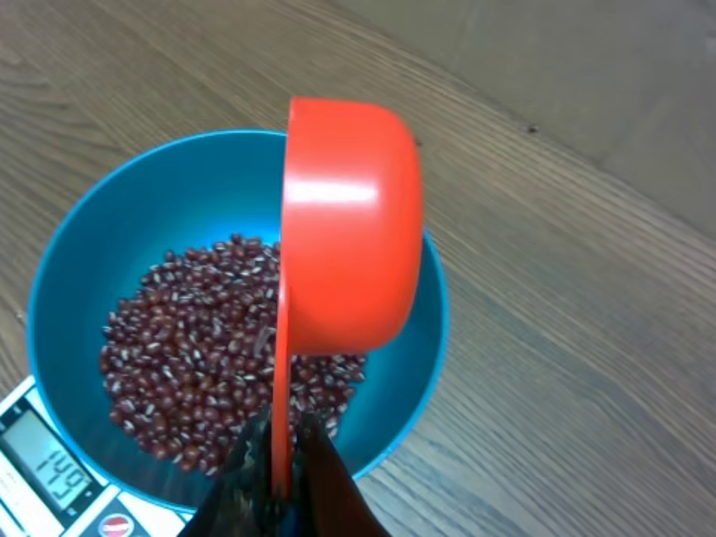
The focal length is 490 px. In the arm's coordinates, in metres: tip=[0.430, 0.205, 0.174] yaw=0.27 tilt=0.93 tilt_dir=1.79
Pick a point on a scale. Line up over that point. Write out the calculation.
Scale: at (46, 497)
Where the gripper would land: (271, 497)
Gap right in the picture: about -0.109 m
Gap up in the picture: about -0.002 m
Picture right, in the arm's axes = (cos(yaw), sin(yaw)) = (cos(0.27), sin(0.27)) = (0.964, 0.267)
Picture up, in the arm's axes = (-sin(yaw), cos(yaw)) = (-0.267, 0.964)
Move = gap right * picture right + gap up * picture up = -0.109 * (0.964, 0.267) + (-0.002) * (-0.267, 0.964) = (-0.105, -0.031) m
Goal = tip + move = (0.430, 0.205) + (-0.105, -0.031) = (0.325, 0.174) m
Distance to move = sqrt((-0.105)^2 + (-0.031)^2) = 0.109 m
Already lined up (within 0.02 m)? 0.109 >= 0.02, so no
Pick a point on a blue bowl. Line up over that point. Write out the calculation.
Blue bowl: at (196, 193)
Where the gripper would land: (271, 497)
Gap right in the picture: about -0.046 m
Gap up in the picture: about 0.139 m
Picture right, in the arm's axes = (cos(yaw), sin(yaw)) = (cos(0.27), sin(0.27)) = (0.964, 0.267)
Picture up, in the arm's axes = (-sin(yaw), cos(yaw)) = (-0.267, 0.964)
Move = gap right * picture right + gap up * picture up = -0.046 * (0.964, 0.267) + 0.139 * (-0.267, 0.964) = (-0.081, 0.122) m
Goal = tip + move = (0.430, 0.205) + (-0.081, 0.122) = (0.349, 0.327) m
Distance to move = sqrt((-0.081)^2 + 0.122^2) = 0.146 m
Already lined up (within 0.02 m)? 0.146 >= 0.02, so no
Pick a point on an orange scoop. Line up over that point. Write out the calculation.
Orange scoop: at (351, 223)
Where the gripper would land: (271, 497)
Gap right in the picture: about 0.008 m
Gap up in the picture: about 0.038 m
Picture right, in the arm's axes = (cos(yaw), sin(yaw)) = (cos(0.27), sin(0.27)) = (0.964, 0.267)
Picture up, in the arm's axes = (-sin(yaw), cos(yaw)) = (-0.267, 0.964)
Move = gap right * picture right + gap up * picture up = 0.008 * (0.964, 0.267) + 0.038 * (-0.267, 0.964) = (-0.002, 0.039) m
Goal = tip + move = (0.430, 0.205) + (-0.002, 0.039) = (0.428, 0.244) m
Distance to move = sqrt((-0.002)^2 + 0.039^2) = 0.039 m
Already lined up (within 0.02 m)? 0.039 >= 0.02, so no
